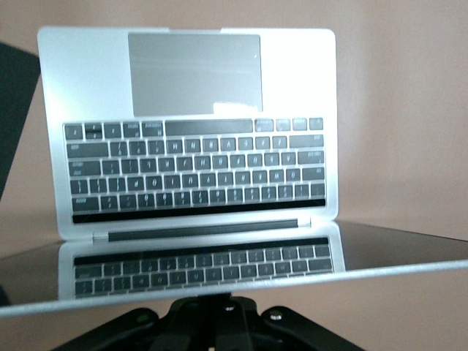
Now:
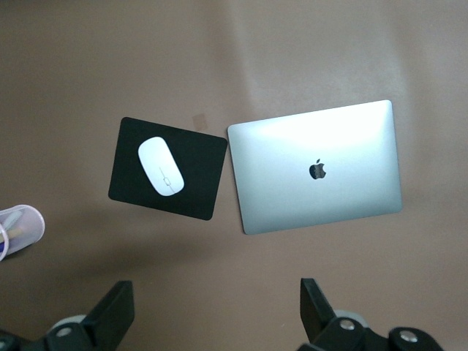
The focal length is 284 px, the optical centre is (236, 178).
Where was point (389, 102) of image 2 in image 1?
[332, 35]
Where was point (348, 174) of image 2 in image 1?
[256, 148]
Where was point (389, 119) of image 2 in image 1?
[330, 64]
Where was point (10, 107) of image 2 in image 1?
out of view
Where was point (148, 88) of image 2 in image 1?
out of view
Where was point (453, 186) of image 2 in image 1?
[414, 186]
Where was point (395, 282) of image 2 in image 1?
hidden
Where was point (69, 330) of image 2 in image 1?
on the gripper
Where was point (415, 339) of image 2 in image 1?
on the gripper
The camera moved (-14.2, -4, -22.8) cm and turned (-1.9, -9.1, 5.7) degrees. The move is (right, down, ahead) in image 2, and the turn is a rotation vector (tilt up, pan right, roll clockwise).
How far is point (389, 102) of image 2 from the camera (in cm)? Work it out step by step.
Match in image 1: (332, 35)
Lens distortion: small
Without the rotation = (332, 35) rotated by (1.9, 9.1, -5.7) degrees = (371, 1)
Shift in y = 1 - 102 = -101 px
Pixels from centre = 1 - 178 = -177 px
Depth = (focal length * move down - pixels from centre * move ahead) / shift = (284 * (-4) - (-177) * (-22.8)) / (-101) = (-1136 - 4035.6) / (-101) = -5171.6 / (-101) = 51.2 cm
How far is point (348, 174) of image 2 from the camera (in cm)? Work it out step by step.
Match in image 1: (256, 148)
Lens distortion: small
Without the rotation = (256, 148) rotated by (1.9, 9.1, -5.7) degrees = (299, 133)
Shift in x = 299 - 348 = -49 px
Pixels from centre = 299 - 236 = 63 px
Depth = (focal length * move right - pixels from centre * move ahead) / shift = (284 * (-14.2) - 63 * (-22.8)) / (-49) = (-4032.8 - (-1436.4)) / (-49) = -2596.4 / (-49) = 53.0 cm
